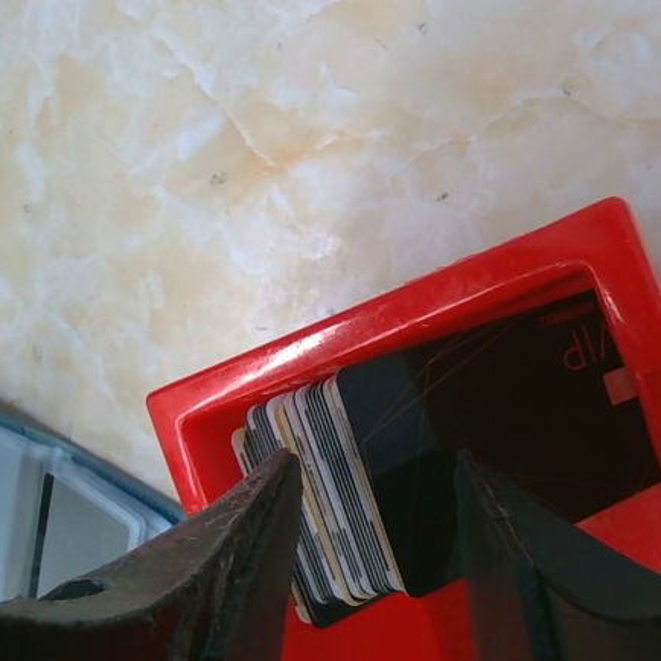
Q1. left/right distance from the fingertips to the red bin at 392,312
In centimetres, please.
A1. right 0.3 centimetres

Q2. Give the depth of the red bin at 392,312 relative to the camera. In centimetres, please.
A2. 14.1 centimetres

